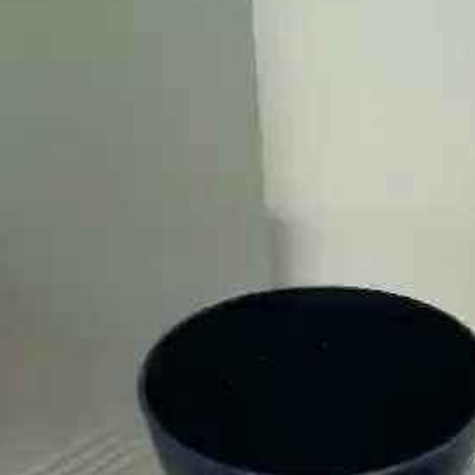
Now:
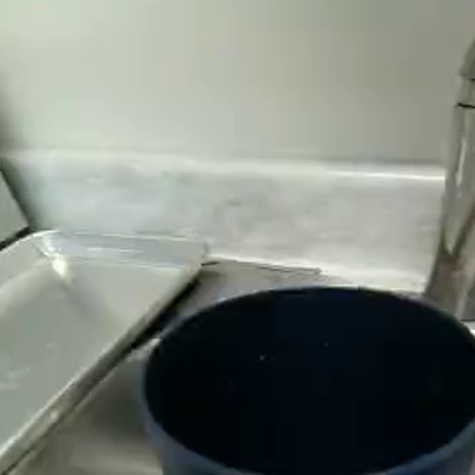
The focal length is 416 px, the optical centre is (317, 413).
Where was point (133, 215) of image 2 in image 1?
hidden
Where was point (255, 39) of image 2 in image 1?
out of view
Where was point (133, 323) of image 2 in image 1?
out of view
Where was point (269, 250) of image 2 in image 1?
out of view
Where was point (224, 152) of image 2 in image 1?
out of view
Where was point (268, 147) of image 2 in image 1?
out of view
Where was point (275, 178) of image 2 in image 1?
out of view
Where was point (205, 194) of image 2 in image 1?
out of view
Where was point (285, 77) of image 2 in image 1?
out of view
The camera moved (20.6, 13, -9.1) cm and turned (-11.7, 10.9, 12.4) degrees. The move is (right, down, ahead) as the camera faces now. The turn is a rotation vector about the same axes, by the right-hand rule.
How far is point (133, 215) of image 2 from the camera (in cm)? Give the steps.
In image 1: hidden, so can't triangulate
Estimated depth: about 46.1 cm
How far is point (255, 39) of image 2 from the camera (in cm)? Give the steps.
In image 1: out of view, so can't triangulate
Estimated depth: about 34.4 cm
